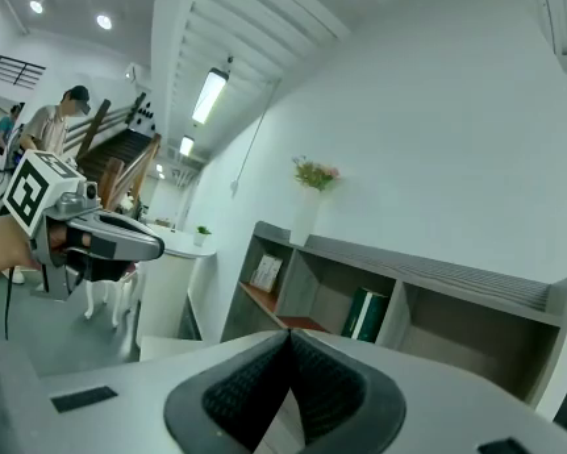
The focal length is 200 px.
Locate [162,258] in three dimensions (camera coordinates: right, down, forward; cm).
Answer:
(-73.9, 18.7, 110.7)

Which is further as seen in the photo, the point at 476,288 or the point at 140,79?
the point at 140,79

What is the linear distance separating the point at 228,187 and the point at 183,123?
233.9 cm

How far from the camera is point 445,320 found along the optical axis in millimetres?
303

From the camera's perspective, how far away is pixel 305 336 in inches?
3.89

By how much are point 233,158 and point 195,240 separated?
1102mm

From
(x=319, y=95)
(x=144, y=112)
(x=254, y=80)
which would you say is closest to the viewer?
(x=319, y=95)

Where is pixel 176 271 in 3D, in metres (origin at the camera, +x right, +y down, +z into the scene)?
(-0.672, 0.276, 1.156)

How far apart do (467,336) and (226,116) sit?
332.3 cm

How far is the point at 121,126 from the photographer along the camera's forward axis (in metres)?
4.101

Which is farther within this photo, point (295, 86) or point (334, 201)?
point (295, 86)

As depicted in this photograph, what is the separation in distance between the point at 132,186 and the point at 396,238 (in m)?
4.307

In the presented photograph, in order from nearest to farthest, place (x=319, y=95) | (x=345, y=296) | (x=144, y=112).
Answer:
(x=345, y=296) → (x=319, y=95) → (x=144, y=112)

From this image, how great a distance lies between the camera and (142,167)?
328.3 cm

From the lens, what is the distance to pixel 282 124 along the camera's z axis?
4.356 ft

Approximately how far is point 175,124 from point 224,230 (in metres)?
3.040

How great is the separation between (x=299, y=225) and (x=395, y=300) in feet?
1.394

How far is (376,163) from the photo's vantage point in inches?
22.55

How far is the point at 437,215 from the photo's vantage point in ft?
1.261

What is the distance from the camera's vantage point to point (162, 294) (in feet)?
3.670

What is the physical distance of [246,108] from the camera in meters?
2.444

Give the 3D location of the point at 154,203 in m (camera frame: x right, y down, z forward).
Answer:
(-3.487, -0.659, 4.886)
